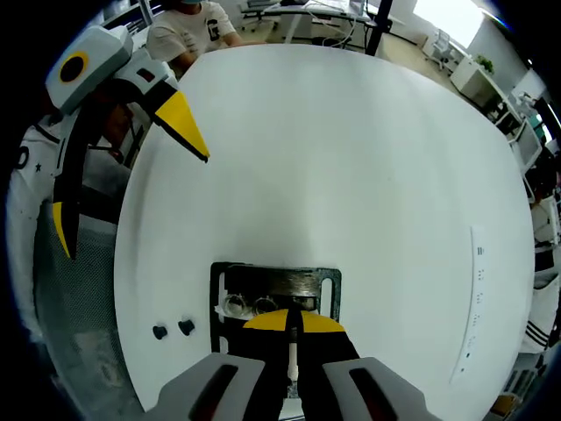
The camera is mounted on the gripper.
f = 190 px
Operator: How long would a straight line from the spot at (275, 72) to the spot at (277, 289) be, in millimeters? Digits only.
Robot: 362
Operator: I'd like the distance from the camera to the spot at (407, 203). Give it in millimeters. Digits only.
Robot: 211
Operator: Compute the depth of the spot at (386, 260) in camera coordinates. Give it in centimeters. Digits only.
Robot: 19.5
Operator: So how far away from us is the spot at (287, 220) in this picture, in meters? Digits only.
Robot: 0.204
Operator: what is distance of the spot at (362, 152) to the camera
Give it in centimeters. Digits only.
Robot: 22.7
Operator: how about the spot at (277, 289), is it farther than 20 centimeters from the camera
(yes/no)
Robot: No
